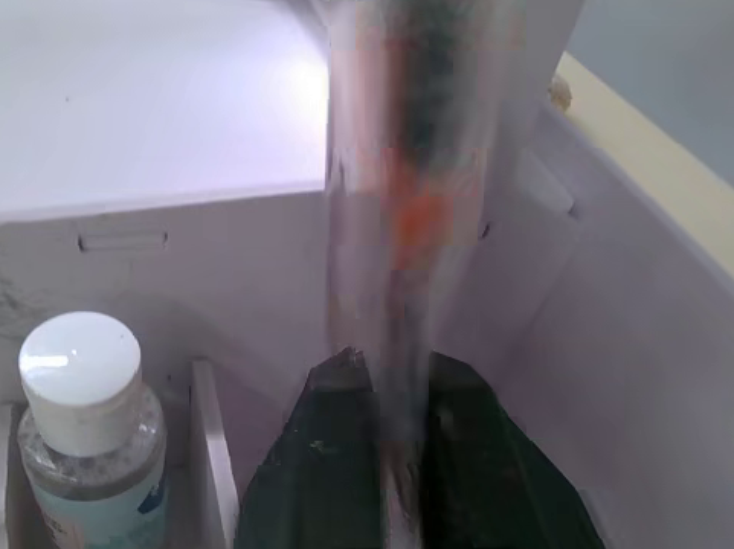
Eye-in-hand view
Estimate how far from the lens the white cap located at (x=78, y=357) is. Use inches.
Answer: 4.6 inches.
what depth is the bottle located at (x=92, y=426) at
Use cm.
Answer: 11.8 centimetres.
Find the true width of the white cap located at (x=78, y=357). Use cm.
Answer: 2.2 centimetres.
